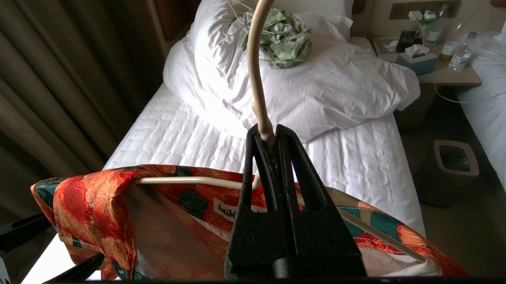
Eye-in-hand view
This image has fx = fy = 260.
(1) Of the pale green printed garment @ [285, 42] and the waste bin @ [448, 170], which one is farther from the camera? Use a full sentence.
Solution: Between the pale green printed garment @ [285, 42] and the waste bin @ [448, 170], the one that lies farther from the camera is the waste bin.
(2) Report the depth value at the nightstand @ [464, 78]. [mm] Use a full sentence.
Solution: The z-distance from the camera to the nightstand @ [464, 78] is 1298 millimeters.
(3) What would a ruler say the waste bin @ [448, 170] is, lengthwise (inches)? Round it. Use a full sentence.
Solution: Judging from the image, the waste bin @ [448, 170] is about 14 inches long.
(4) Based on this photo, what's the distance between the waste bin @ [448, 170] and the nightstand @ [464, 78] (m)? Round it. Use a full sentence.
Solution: A string stretched from the waste bin @ [448, 170] to the nightstand @ [464, 78] would measure 0.52 meters.
